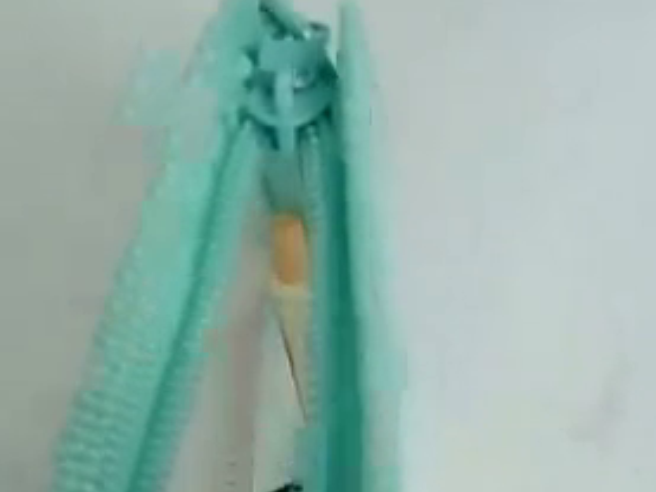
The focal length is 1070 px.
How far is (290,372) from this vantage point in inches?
12.33

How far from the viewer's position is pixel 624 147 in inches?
13.16

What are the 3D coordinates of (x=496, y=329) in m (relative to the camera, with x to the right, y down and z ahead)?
(0.051, 0.025, 0.321)

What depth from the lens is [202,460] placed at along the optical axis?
1.009 ft

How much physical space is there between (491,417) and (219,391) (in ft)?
0.264

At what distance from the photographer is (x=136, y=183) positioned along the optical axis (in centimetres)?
34.5

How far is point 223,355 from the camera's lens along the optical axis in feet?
1.032

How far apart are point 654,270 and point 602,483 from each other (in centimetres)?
6.6

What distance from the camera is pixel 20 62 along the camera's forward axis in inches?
14.23

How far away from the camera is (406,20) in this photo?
35.4cm

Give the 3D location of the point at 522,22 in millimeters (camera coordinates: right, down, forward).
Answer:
(62, -71, 350)

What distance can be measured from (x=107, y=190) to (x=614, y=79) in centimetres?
16.3

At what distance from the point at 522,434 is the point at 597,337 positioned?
0.037 m

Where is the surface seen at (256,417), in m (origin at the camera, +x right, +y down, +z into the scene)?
(-0.021, 0.050, 0.310)

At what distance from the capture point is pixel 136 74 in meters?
0.356

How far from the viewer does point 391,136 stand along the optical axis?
34.1 centimetres

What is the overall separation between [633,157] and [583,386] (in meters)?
0.074

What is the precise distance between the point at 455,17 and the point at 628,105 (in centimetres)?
6.2
